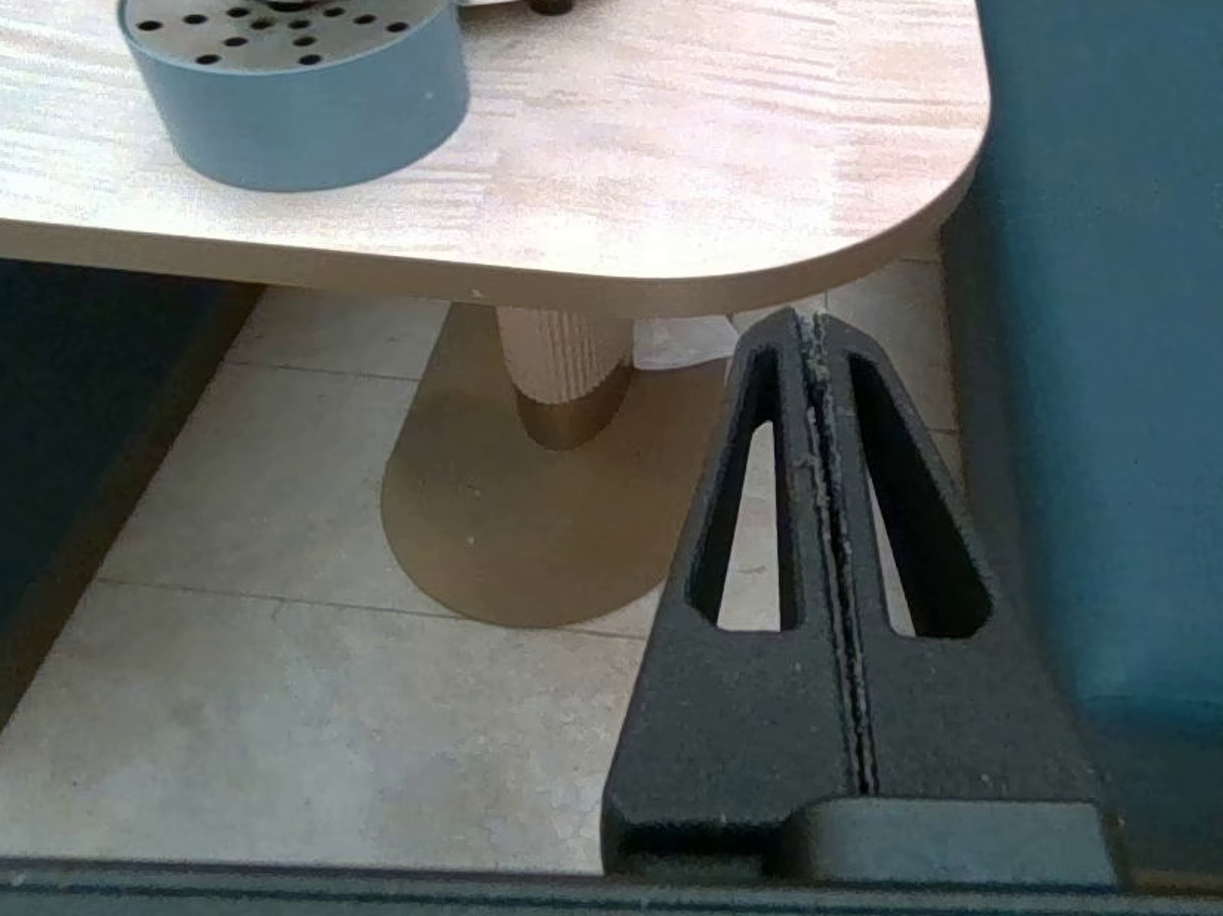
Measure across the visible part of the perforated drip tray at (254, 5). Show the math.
Physical span: about 11.4 cm
Endpoints: (122, 10), (447, 0)
Span in pixels = sqrt((447 - 122)^2 + (10 - 0)^2) = 325 px
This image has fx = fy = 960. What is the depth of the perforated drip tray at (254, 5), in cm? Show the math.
Distance from the camera = focal length * physical span / span in pixels = 960 * 11.4 / 325 = 33.7 cm
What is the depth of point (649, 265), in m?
0.33
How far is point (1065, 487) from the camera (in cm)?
64.5
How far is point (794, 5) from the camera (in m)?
0.43
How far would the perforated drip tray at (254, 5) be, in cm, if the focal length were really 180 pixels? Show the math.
Distance from the camera = focal length * physical span / span in pixels = 180 * 11.4 / 325 = 6.3 cm
